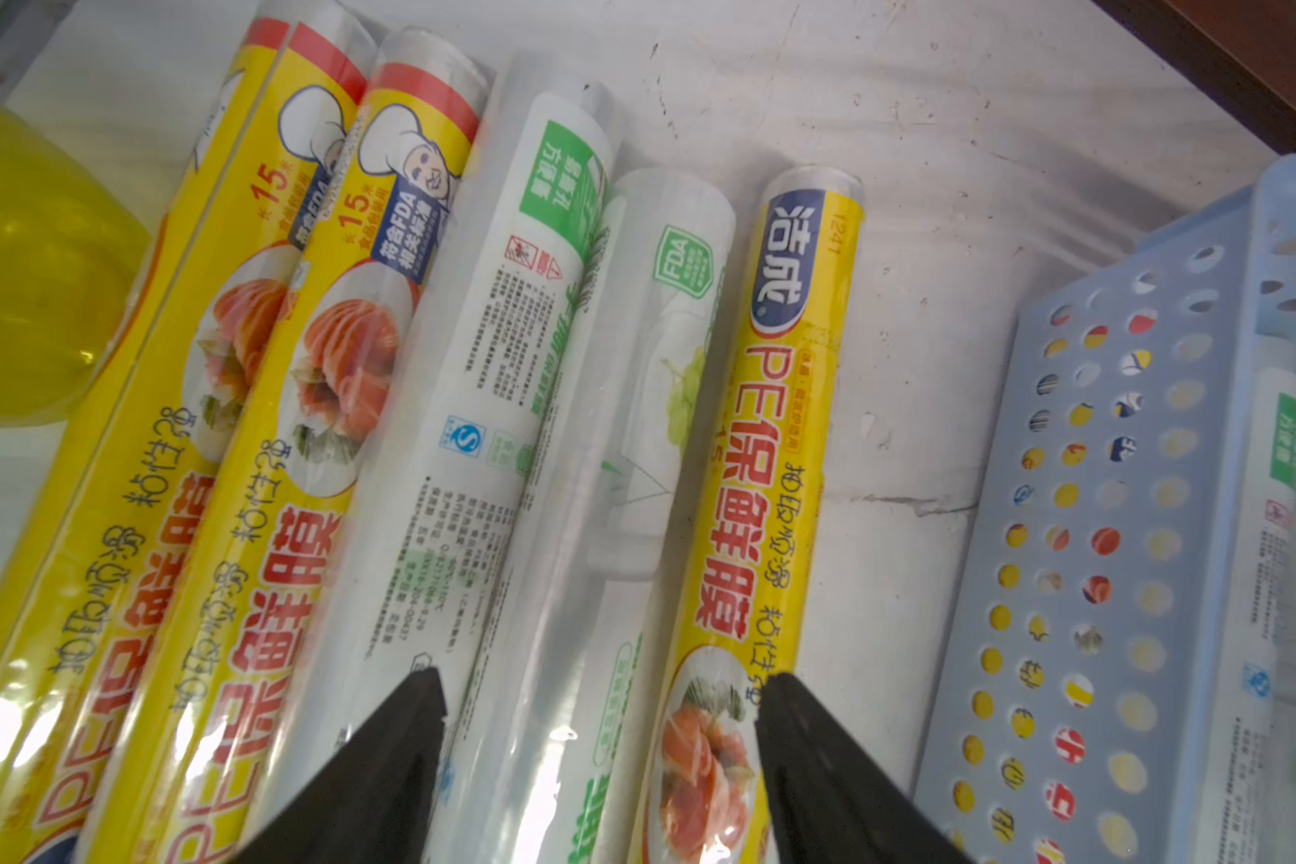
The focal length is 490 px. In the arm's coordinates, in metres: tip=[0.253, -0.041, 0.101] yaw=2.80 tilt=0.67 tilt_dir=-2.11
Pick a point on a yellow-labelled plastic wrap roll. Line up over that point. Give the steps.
Yellow-labelled plastic wrap roll: pixel (703, 805)
Spot straight below the gripper: (586, 648)
Offset right in the picture ~ 0.038 m
Offset up in the picture ~ -0.047 m
Picture right, in the arm's axes = (cos(yaw), sin(yaw)) = (cos(2.80), sin(2.80)) = (-0.942, 0.335)
Picture up, in the arm's axes = (-sin(yaw), cos(yaw)) = (-0.335, -0.942)
Move = offset right * picture right + offset up * picture up = 0.038 * (-0.942, 0.335) + (-0.047) * (-0.335, -0.942) = (-0.020, 0.057) m
New position = tip + move = (0.253, -0.041) + (-0.020, 0.057) = (0.233, 0.016) m
Distance to move = sqrt((-0.020)**2 + 0.057**2) = 0.060 m
Lined up already (within 0.02 m)? 0.060 >= 0.02, so no
